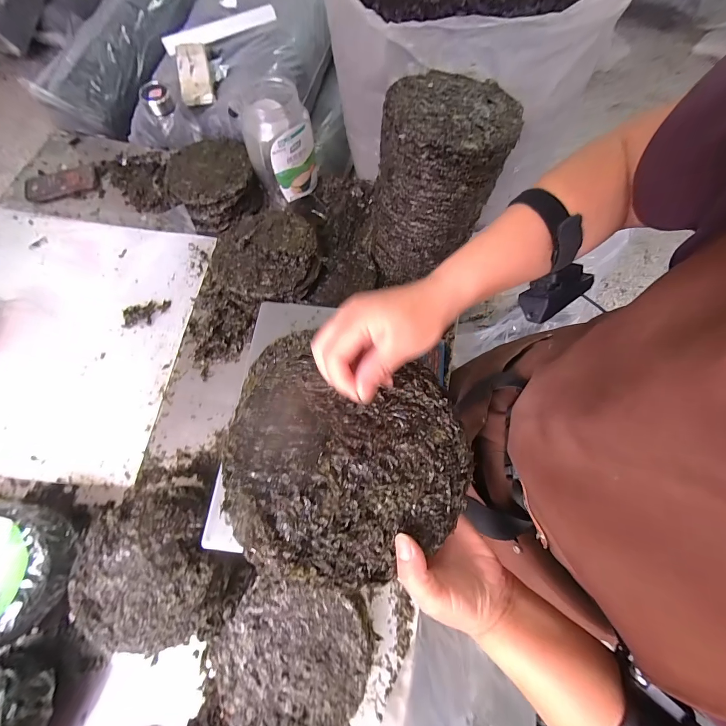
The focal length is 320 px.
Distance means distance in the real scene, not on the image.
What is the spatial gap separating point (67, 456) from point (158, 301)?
0.334 m

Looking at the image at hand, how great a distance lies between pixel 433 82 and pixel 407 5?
230 millimetres

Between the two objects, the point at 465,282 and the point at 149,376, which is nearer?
the point at 465,282

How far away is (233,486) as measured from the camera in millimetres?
252

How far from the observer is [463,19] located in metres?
0.488

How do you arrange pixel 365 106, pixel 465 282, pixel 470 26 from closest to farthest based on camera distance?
pixel 465 282
pixel 470 26
pixel 365 106

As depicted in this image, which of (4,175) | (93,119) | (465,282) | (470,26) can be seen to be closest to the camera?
(465,282)

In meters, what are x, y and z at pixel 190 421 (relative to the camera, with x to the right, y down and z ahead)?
(-0.332, 0.113, 0.623)

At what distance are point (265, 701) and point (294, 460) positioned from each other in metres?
0.417

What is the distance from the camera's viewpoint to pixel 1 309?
68.1 cm

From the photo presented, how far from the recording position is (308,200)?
0.795 meters

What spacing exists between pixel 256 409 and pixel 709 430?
0.280 m

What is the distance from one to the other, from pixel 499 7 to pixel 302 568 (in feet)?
3.050

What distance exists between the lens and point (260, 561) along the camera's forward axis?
0.766 feet

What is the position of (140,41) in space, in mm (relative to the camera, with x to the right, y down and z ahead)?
(-610, -883, 886)

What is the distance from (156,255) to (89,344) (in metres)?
0.238

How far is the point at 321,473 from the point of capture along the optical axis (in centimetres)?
25.4

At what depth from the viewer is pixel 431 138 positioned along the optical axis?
0.440 metres

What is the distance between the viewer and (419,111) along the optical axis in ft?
1.519

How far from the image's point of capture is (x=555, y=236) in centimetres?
27.2

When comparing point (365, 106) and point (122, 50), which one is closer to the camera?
point (365, 106)

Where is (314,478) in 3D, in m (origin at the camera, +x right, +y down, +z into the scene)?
(-0.039, 0.092, 0.256)

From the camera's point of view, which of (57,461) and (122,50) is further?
(122,50)
